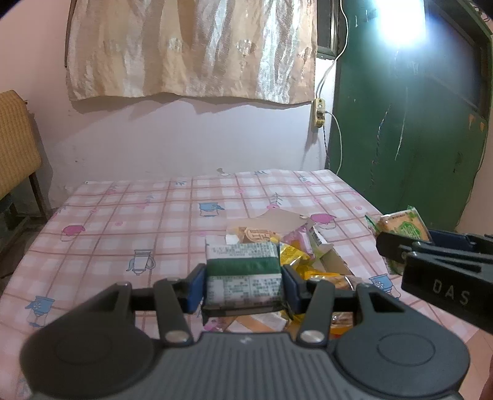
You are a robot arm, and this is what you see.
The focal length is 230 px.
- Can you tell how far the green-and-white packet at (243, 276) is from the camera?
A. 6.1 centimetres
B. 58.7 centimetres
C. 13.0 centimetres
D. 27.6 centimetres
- C
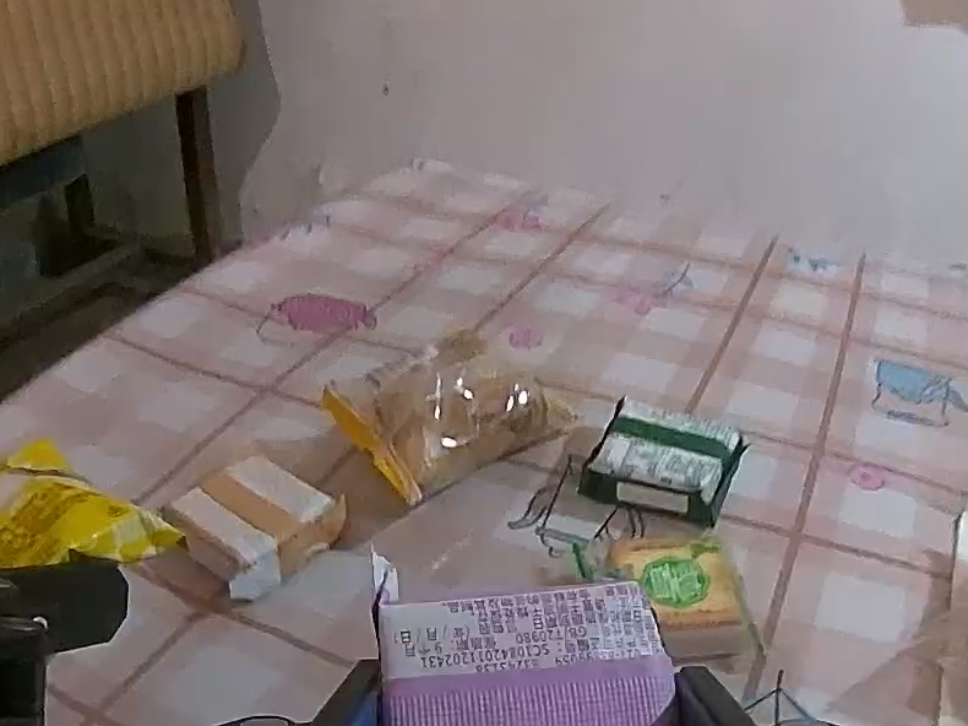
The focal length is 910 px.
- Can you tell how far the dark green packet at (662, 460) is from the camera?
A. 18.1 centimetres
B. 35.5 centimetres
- B
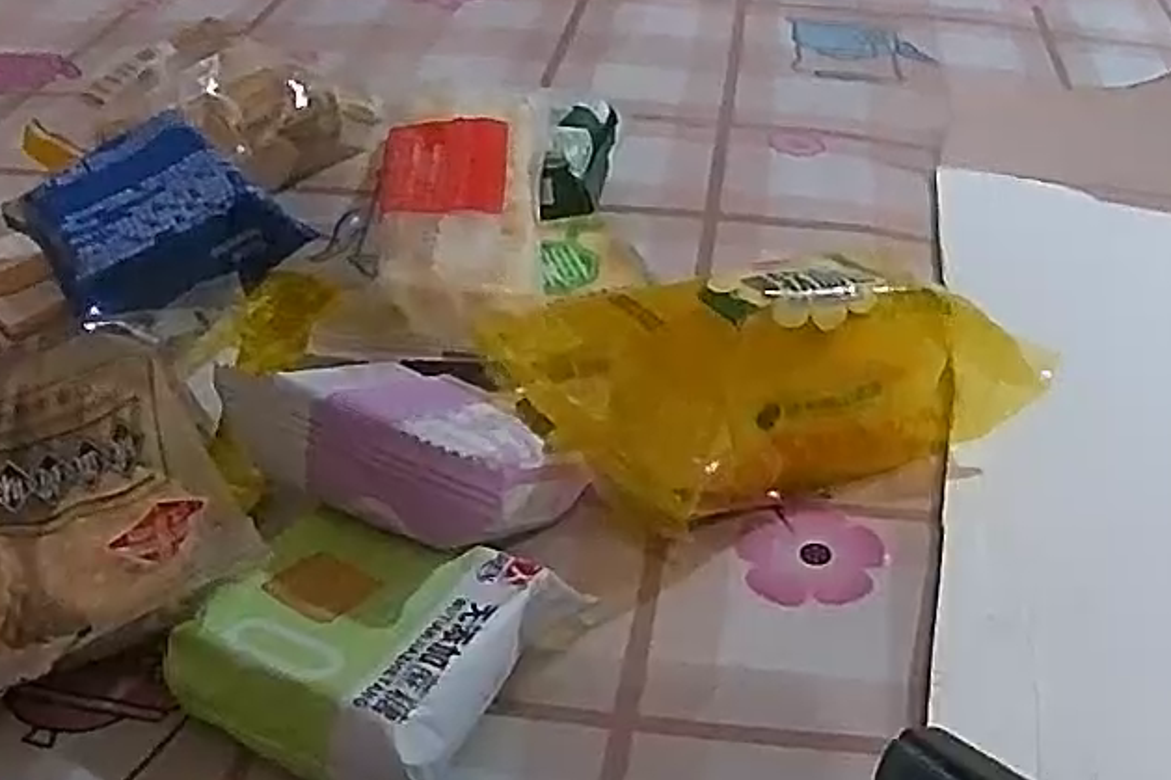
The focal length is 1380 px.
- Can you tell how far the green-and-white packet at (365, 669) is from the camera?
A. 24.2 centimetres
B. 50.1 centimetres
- A
